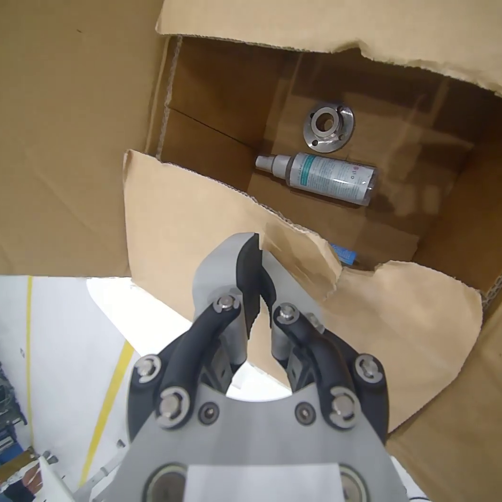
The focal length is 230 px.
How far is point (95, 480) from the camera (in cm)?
119.5
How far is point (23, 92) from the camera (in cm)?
12.7
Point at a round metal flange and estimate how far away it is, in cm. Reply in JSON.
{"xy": [327, 128], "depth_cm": 25.3}
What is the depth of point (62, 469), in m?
3.03
